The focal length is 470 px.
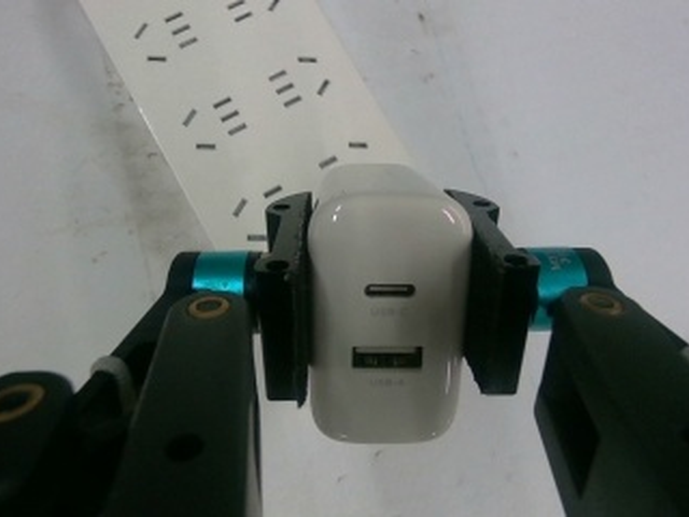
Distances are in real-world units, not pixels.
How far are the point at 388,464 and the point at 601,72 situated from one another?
0.219 m

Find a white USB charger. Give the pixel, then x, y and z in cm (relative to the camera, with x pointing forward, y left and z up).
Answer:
(384, 313), at (9.2, -0.8, -1.1)

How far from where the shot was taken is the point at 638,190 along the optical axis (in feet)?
0.759

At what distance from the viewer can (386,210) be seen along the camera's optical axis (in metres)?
0.087

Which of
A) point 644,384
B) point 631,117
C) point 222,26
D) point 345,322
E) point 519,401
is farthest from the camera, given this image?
point 631,117

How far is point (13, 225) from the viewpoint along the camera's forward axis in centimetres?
20.2

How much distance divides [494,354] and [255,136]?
0.136m

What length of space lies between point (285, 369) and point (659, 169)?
233 mm

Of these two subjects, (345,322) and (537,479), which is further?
(537,479)

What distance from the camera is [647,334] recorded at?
2.68 inches

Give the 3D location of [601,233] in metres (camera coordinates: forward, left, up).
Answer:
(0.227, -0.124, 0.012)

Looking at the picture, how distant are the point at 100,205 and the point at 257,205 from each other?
0.078 meters

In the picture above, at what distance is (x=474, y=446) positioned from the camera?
0.208 m

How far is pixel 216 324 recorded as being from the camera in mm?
71

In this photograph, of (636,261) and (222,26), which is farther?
(636,261)

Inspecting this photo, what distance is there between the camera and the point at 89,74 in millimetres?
214

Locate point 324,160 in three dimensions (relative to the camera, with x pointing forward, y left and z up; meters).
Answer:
(0.188, 0.008, 0.039)

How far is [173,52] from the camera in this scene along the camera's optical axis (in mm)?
189
